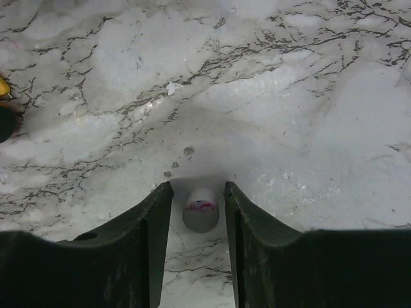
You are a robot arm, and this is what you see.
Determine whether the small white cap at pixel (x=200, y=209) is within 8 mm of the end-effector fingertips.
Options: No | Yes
No
